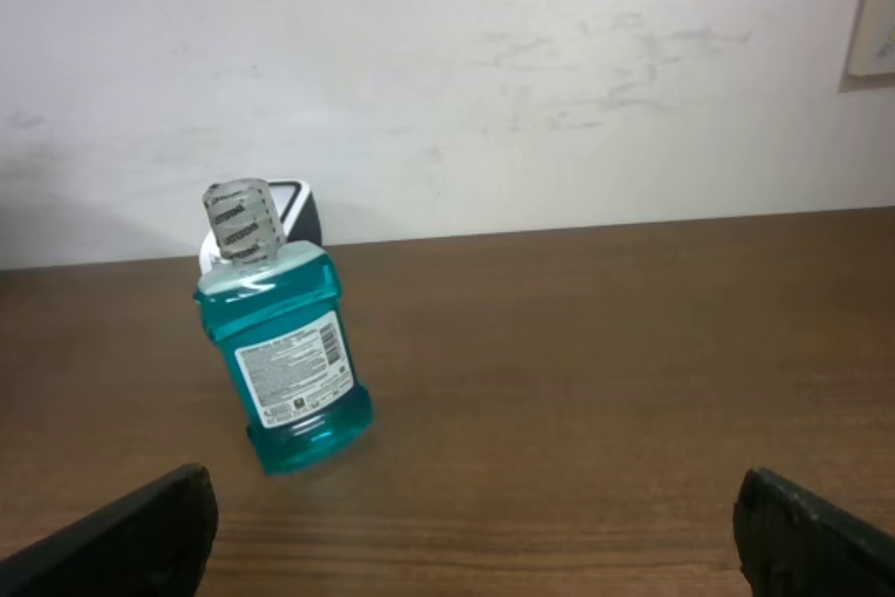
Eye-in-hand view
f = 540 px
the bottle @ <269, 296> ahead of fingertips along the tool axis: 0.18 m
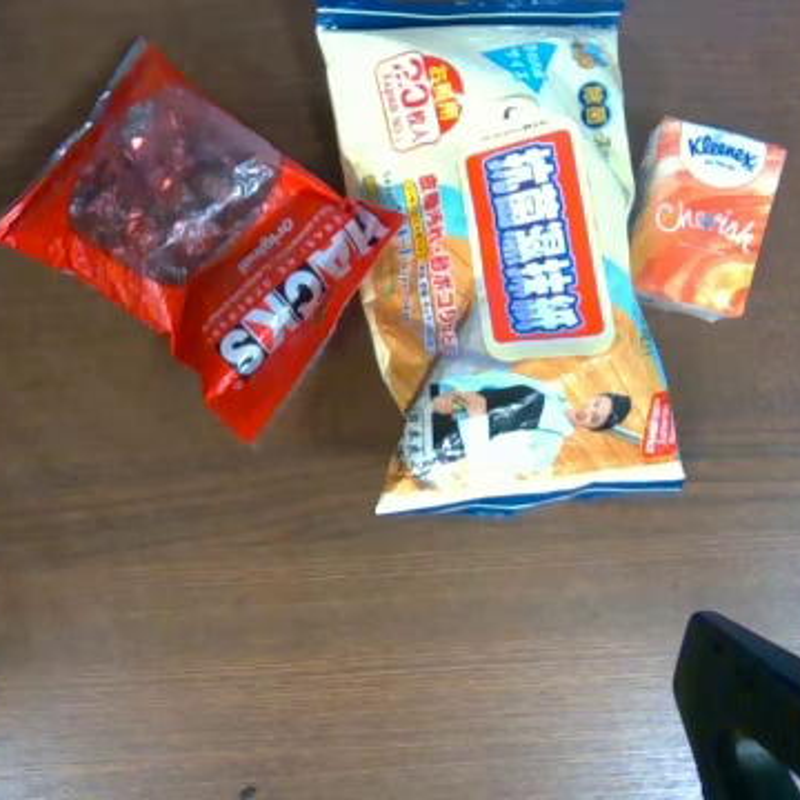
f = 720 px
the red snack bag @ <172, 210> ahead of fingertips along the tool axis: 0.23 m
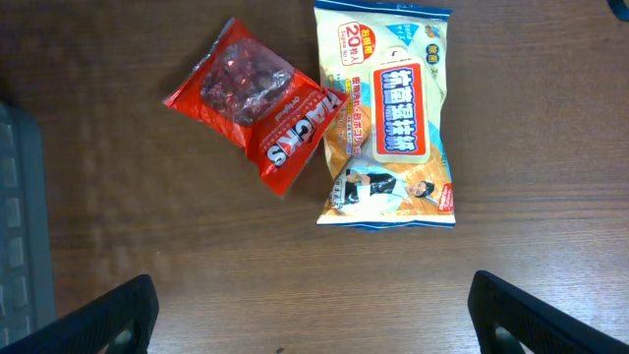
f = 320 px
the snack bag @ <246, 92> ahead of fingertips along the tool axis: 0.23 m
